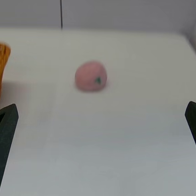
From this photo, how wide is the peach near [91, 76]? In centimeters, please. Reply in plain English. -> Best guess: 6 centimetres.
